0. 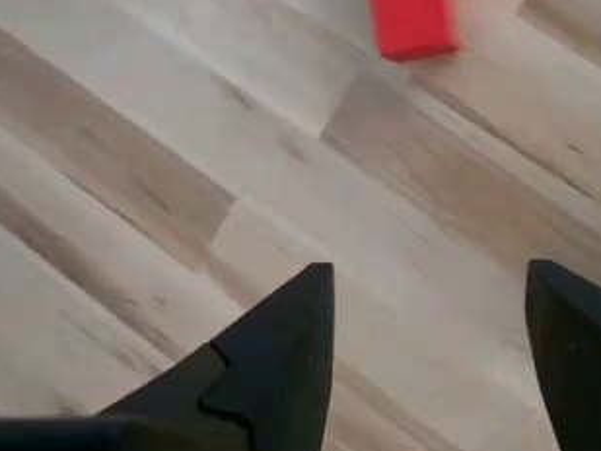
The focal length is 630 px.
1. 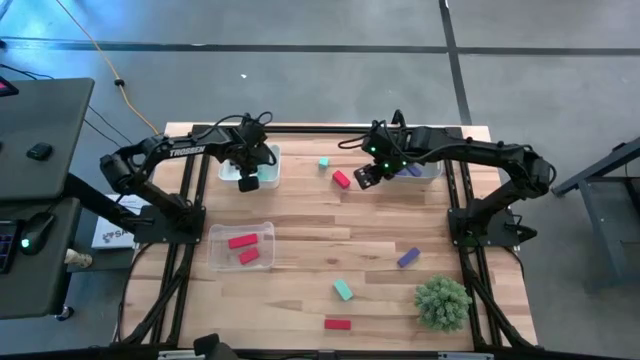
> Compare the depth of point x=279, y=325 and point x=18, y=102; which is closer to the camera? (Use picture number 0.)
point x=279, y=325
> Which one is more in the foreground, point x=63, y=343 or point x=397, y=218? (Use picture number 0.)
point x=397, y=218
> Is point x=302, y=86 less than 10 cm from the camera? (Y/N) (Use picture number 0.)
N
